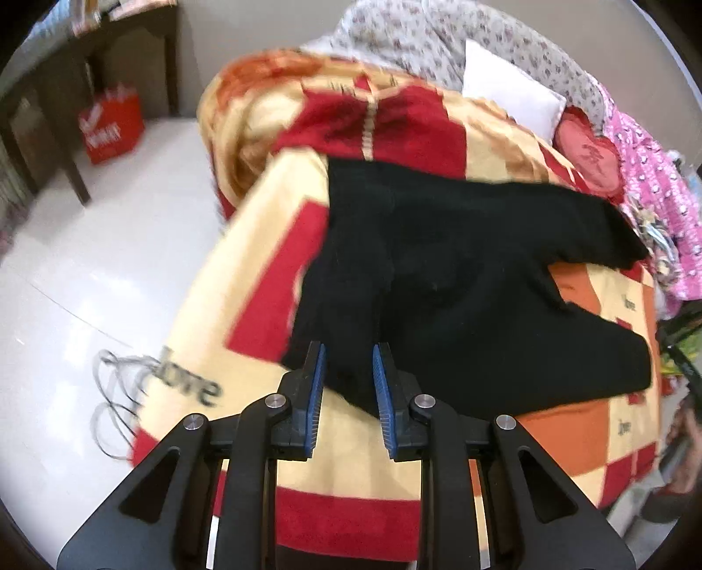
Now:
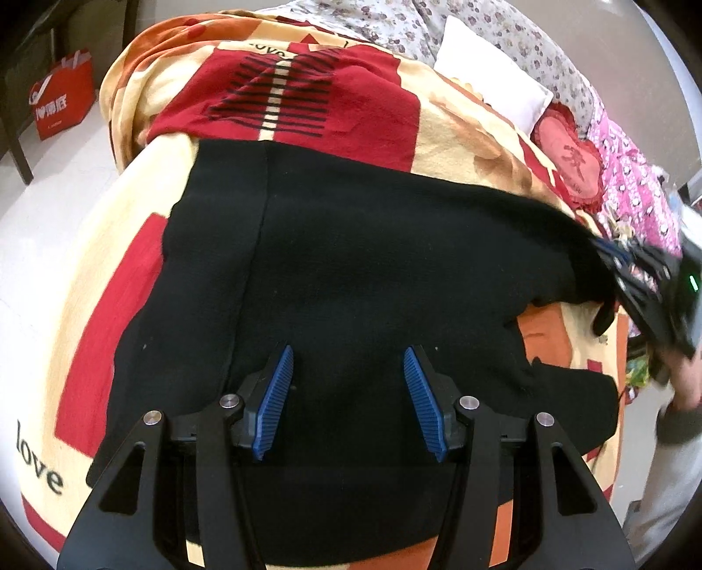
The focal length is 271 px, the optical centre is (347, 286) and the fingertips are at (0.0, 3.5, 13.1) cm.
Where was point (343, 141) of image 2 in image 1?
[420, 158]
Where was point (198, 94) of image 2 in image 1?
[310, 122]
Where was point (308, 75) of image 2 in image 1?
[389, 113]
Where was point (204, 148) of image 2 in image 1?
[333, 159]
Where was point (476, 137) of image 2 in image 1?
[505, 148]
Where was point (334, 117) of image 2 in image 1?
[411, 141]
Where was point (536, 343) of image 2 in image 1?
[568, 294]
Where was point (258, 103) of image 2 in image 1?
[356, 129]
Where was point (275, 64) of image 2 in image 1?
[366, 105]
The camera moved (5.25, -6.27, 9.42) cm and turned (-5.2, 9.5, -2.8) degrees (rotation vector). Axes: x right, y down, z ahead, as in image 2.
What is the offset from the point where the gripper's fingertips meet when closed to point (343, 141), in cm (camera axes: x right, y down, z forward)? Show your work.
Same point in image 1: (420, 158)
Lens distortion: too large to triangulate
Estimated depth ≈ 21.0 cm
Right of the camera ≈ -0.4 cm
Down from the camera ≈ -12.5 cm
Offset = (right, down, depth) − fingertips = (-0.4, -12.5, 21.0) − (0.0, 3.5, 13.1) = (-0.4, -16.0, 7.9) cm
If I closed now, would that point be between the fingertips? no
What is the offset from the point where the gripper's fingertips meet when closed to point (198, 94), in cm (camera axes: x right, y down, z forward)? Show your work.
Same point in image 1: (310, 122)
Lens distortion: too large to triangulate
Estimated depth ≈ 16.8 cm
Right of the camera ≈ -13.3 cm
Down from the camera ≈ -17.1 cm
Offset = (right, down, depth) − fingertips = (-13.3, -17.1, 16.8) − (0.0, 3.5, 13.1) = (-13.3, -20.6, 3.7) cm
If I closed now, would that point be between the fingertips? no
